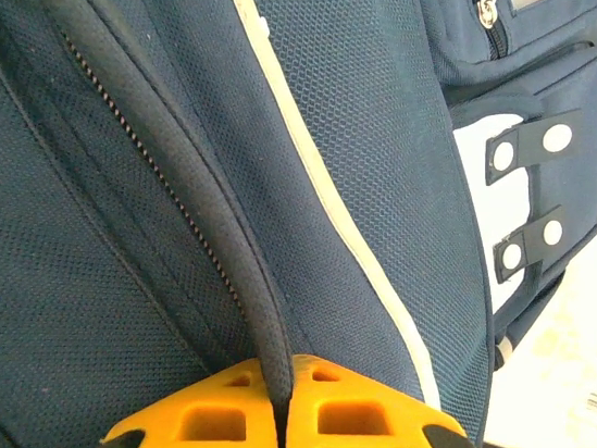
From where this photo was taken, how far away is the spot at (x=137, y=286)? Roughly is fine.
Around 8 centimeters.
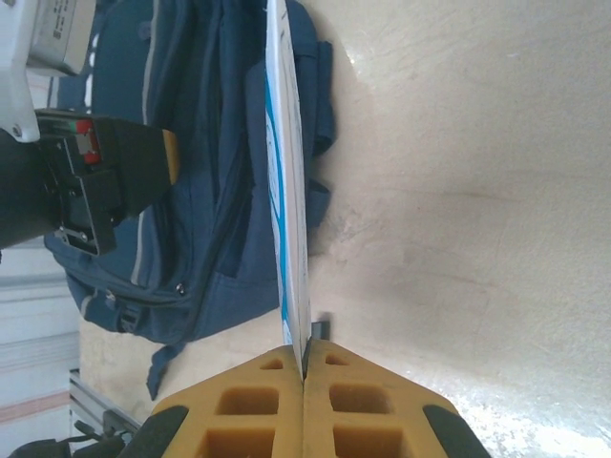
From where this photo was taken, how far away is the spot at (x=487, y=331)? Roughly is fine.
Around 18 centimeters.
